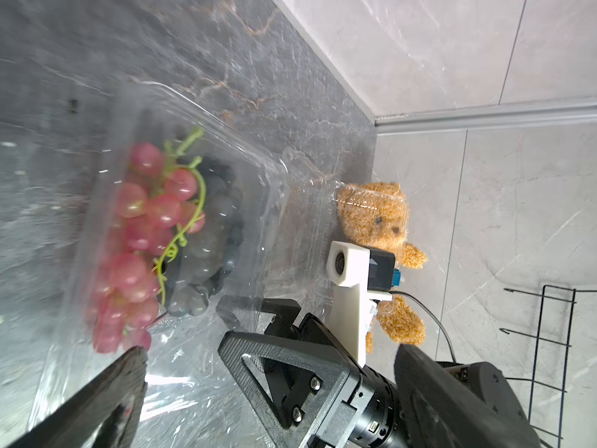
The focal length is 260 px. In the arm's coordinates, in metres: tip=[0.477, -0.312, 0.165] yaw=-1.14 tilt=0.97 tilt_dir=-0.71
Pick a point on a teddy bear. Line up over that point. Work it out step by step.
Teddy bear: at (373, 210)
Spot straight below the gripper: (108, 279)
Error right in the image ≈ 0.387 m
Error up in the image ≈ 0.021 m
Image right, in the arm's axes = (cos(yaw), sin(yaw)) = (cos(-1.14), sin(-1.14)) = (0.418, -0.909)
Image up, in the arm's axes = (-sin(yaw), cos(yaw)) = (0.909, 0.418)
Move = error right × image right + error up × image up = 0.387 × (0.418, -0.909) + 0.021 × (0.909, 0.418) = (0.181, -0.343) m
Goal = tip + move = (0.477, -0.312) + (0.181, -0.343) = (0.658, -0.655) m
Distance to move = √(0.181² + (-0.343)²) = 0.388 m
Lined up before the move (within 0.02 m)? 0.388 ≥ 0.02, so no
